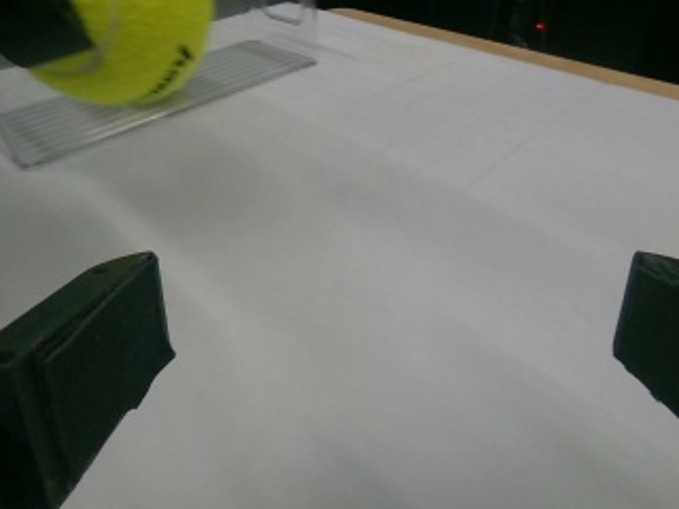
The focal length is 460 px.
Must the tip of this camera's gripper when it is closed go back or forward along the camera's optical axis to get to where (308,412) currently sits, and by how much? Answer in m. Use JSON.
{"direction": "forward", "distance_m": 0.040}

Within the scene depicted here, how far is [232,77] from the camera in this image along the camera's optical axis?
0.370m

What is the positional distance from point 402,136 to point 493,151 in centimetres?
5.8

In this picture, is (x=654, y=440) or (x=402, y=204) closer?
(x=654, y=440)

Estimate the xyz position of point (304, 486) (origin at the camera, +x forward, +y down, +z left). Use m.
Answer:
(0.134, 0.068, 0.010)

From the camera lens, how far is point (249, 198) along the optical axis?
0.246 meters

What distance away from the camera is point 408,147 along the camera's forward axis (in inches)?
11.34

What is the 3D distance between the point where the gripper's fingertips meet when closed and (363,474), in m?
0.062

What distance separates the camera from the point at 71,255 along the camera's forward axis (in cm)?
21.2

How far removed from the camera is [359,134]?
11.80 inches

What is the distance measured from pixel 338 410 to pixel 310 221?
4.12 inches

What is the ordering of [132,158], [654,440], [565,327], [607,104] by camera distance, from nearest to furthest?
[654,440]
[565,327]
[132,158]
[607,104]

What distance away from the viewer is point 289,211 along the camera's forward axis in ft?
0.777

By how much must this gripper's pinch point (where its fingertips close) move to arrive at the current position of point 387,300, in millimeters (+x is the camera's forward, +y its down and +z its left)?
(77, 10, -8)

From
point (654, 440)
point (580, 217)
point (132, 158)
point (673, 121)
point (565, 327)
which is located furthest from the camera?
point (673, 121)

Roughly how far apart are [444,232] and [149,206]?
151mm

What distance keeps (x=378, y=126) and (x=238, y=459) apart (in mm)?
233

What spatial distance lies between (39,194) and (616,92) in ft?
1.315

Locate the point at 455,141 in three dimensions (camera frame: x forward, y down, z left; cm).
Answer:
(29.4, -7.3, -7.4)

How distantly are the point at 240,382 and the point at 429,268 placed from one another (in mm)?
94

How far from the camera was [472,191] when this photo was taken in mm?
249

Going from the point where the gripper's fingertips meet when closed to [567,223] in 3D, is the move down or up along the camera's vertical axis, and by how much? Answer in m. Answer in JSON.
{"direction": "up", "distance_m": 0.024}

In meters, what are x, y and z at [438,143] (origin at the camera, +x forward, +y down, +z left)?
(0.291, -0.071, -0.063)

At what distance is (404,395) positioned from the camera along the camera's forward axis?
156mm

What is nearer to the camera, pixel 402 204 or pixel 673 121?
pixel 402 204

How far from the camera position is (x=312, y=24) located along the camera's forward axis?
380 mm

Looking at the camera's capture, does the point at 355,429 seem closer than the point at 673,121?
Yes
